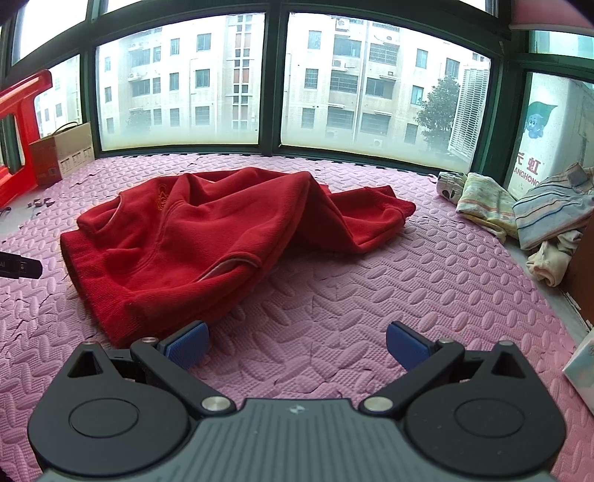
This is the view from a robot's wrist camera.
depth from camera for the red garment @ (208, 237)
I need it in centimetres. 24.4 centimetres
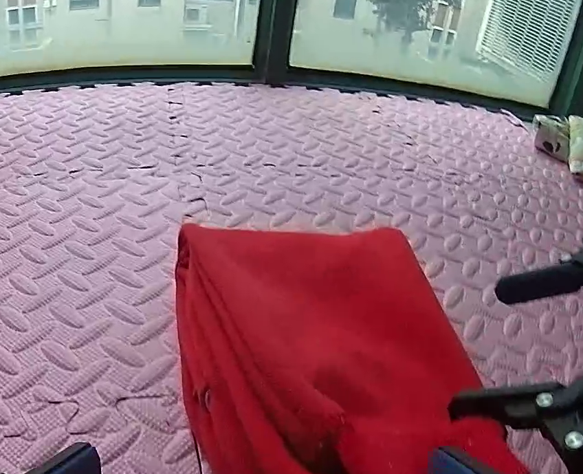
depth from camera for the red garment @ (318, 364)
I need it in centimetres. 21.9 centimetres
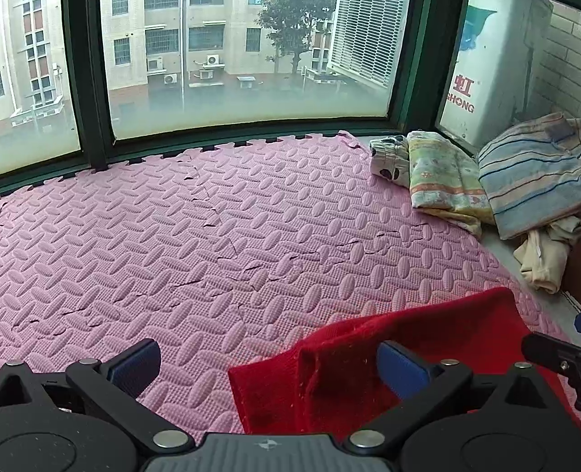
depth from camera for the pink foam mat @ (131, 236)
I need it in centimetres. 34.0 centimetres
